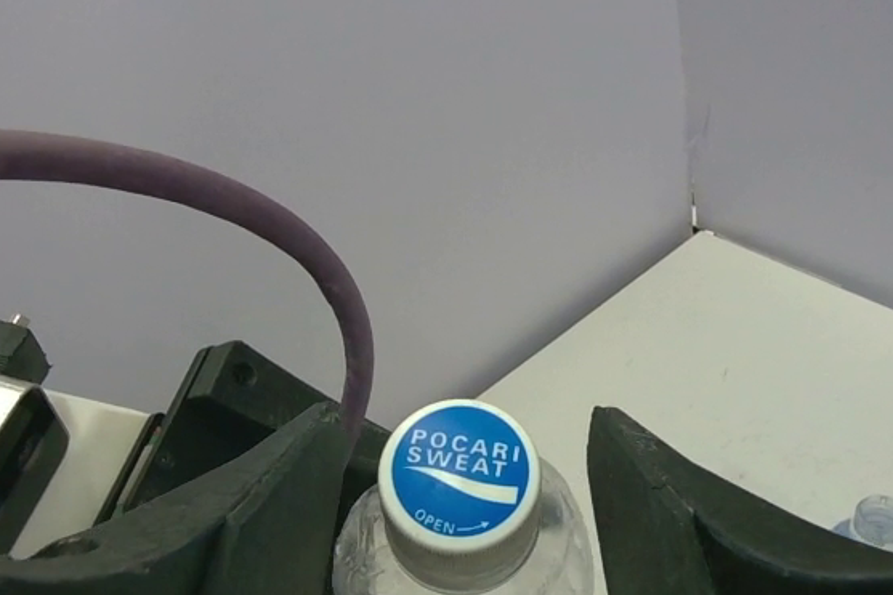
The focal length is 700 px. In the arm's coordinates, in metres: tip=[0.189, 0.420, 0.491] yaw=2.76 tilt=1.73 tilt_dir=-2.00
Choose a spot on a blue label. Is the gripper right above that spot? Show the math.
Blue label: pixel (460, 459)
Going straight down, the gripper lands: below the picture
Error right in the picture ≈ 0.003 m
Error up in the picture ≈ -0.025 m, ignoring height (the point only appears above the landing spot because of the viewpoint)
Picture right, in the arm's axes = (cos(yaw), sin(yaw)) = (cos(2.76), sin(2.76)) = (-0.928, 0.372)
Picture up, in the arm's axes = (-sin(yaw), cos(yaw)) = (-0.372, -0.928)
Move = error right · picture right + error up · picture up = 0.003 · (-0.928, 0.372) + (-0.025) · (-0.372, -0.928) = (0.007, 0.024) m
Goal = tip + move = (0.189, 0.420) + (0.007, 0.024) = (0.196, 0.444) m
Distance to move = √(0.007² + 0.024²) = 0.025 m
Lined up (within 0.02 m)? 0.025 ≥ 0.02, so no
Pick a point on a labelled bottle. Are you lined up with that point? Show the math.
Labelled bottle: pixel (460, 563)
Going straight down, the gripper lands: below the picture
Error right in the picture ≈ 0.001 m
Error up in the picture ≈ -0.038 m, ignoring height (the point only appears above the landing spot because of the viewpoint)
Picture right, in the arm's axes = (cos(yaw), sin(yaw)) = (cos(2.76), sin(2.76)) = (-0.928, 0.372)
Picture up, in the arm's axes = (-sin(yaw), cos(yaw)) = (-0.372, -0.928)
Move = error right · picture right + error up · picture up = 0.001 · (-0.928, 0.372) + (-0.038) · (-0.372, -0.928) = (0.013, 0.036) m
Goal = tip + move = (0.189, 0.420) + (0.013, 0.036) = (0.202, 0.456) m
Distance to move = √(0.013² + 0.036²) = 0.038 m
Lined up (within 0.02 m)? 0.038 ≥ 0.02, so no
